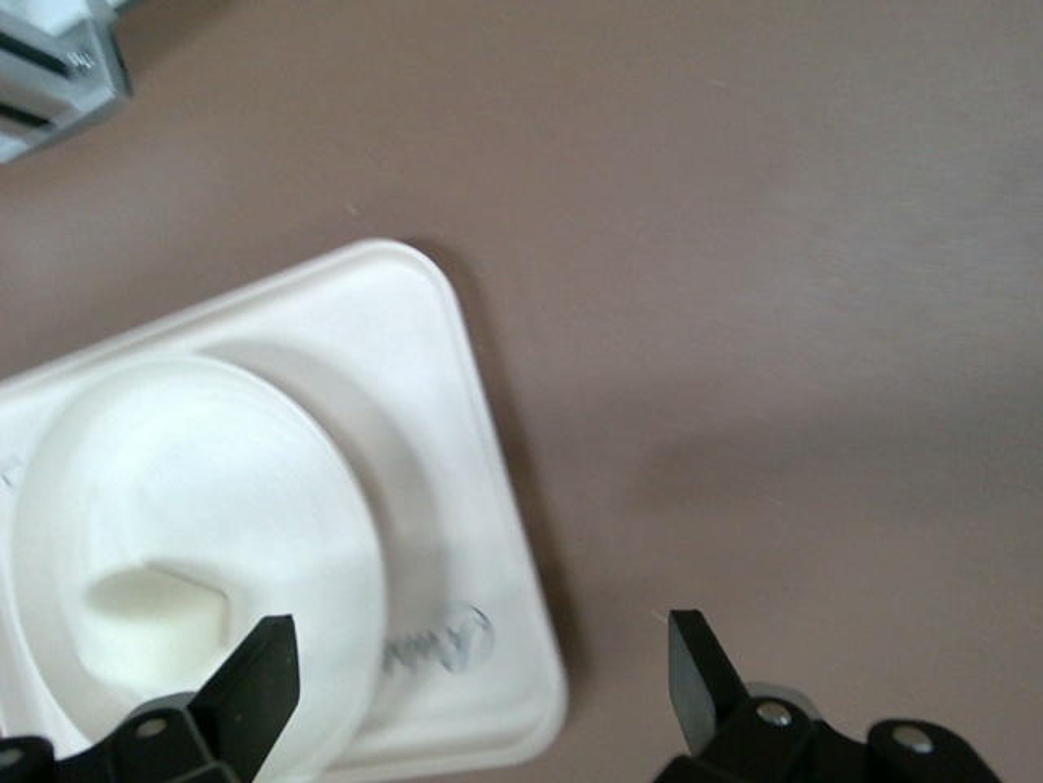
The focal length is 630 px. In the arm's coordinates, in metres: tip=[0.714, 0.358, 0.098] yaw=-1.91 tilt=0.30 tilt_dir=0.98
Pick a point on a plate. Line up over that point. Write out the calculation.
Plate: pixel (189, 506)
Spot straight below the gripper: (562, 533)
Offset right in the picture ~ -0.179 m
Offset up in the picture ~ 0.002 m
Picture right, in the arm's axes = (cos(yaw), sin(yaw)) = (cos(-1.91), sin(-1.91)) = (-0.333, -0.943)
Picture up, in the arm's axes = (-sin(yaw), cos(yaw)) = (0.943, -0.333)
Move = offset right * picture right + offset up * picture up = -0.179 * (-0.333, -0.943) + 0.002 * (0.943, -0.333) = (0.061, 0.168) m
Goal = tip + move = (0.714, 0.358) + (0.061, 0.168) = (0.775, 0.526) m
Distance to move = sqrt(0.061**2 + 0.168**2) = 0.179 m
Already lined up (within 0.02 m)? 0.179 >= 0.02, so no
